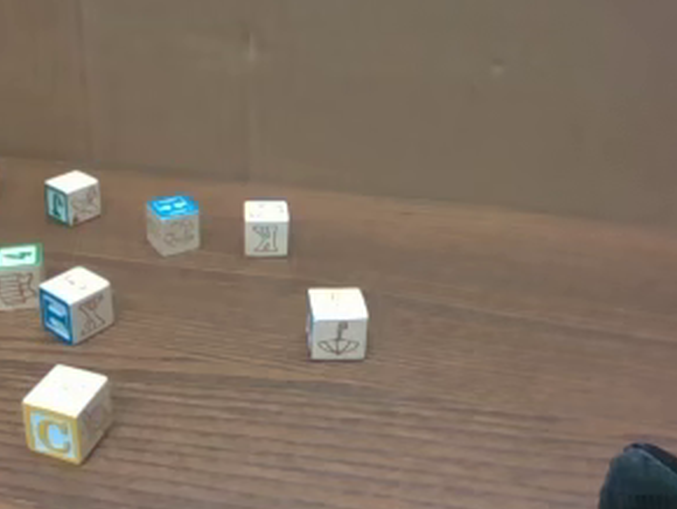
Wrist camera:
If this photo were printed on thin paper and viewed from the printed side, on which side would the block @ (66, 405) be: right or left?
left
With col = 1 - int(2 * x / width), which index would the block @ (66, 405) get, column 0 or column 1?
column 1
